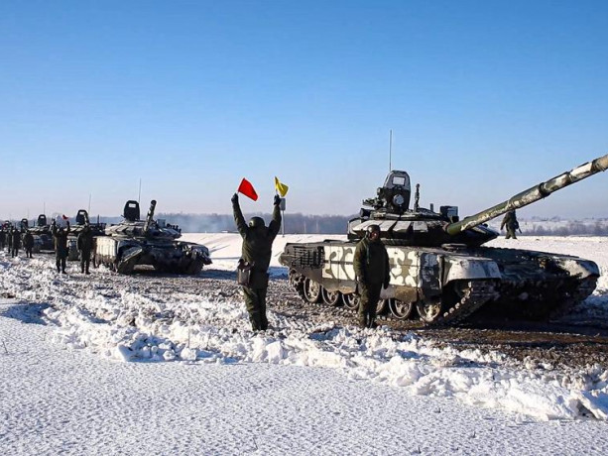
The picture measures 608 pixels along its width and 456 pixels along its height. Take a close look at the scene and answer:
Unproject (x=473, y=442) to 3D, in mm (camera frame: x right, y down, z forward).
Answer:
(1046, 1324, 4122)

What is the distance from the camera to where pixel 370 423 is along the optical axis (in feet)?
14.8

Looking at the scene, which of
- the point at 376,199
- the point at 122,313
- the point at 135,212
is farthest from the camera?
the point at 135,212

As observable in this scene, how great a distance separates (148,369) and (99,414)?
1.65 m

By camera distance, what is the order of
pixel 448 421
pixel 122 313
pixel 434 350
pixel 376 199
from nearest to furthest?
pixel 448 421
pixel 434 350
pixel 122 313
pixel 376 199

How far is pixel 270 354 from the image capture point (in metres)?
6.96

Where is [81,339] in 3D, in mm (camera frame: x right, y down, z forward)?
(-2504, 1258, 7585)

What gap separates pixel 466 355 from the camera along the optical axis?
7680mm

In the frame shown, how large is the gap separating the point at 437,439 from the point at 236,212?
5738 millimetres

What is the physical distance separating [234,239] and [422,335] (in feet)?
141

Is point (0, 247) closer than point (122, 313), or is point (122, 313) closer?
point (122, 313)

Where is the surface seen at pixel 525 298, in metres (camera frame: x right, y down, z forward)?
(4.00, 1.28, 12.08)

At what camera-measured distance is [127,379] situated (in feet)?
19.1

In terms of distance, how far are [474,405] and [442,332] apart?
18.1 feet

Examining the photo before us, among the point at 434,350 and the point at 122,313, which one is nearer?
the point at 434,350

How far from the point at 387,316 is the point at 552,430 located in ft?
27.1

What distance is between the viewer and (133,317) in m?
10.3

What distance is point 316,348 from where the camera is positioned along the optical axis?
7.35 metres

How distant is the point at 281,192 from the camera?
24.9 meters

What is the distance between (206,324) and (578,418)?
6187 mm

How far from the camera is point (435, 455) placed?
12.7ft

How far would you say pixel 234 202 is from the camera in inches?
374

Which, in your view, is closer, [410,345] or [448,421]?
[448,421]
